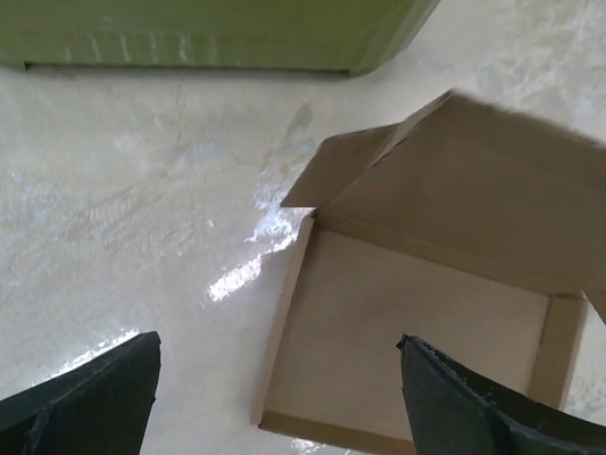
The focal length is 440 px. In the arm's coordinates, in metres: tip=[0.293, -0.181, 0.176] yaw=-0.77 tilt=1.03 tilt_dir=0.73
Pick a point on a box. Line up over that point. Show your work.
Box: pixel (468, 225)
Spot straight below the gripper: (258, 349)
Gap right in the picture ~ 0.099 m
Gap up in the picture ~ 0.059 m
Picture right, in the arm's axes = (cos(yaw), sin(yaw)) = (cos(-0.77), sin(-0.77)) = (0.718, -0.696)
Picture up, in the arm's axes = (-sin(yaw), cos(yaw)) = (0.696, 0.718)
Move = gap right * picture right + gap up * picture up = 0.099 * (0.718, -0.696) + 0.059 * (0.696, 0.718) = (0.112, -0.027) m
Target = tip + move = (0.293, -0.181) + (0.112, -0.027) = (0.405, -0.208) m
Length of the move = sqrt(0.112**2 + (-0.027)**2) = 0.115 m
Lined up before moving (within 0.02 m)? 0.115 >= 0.02, so no
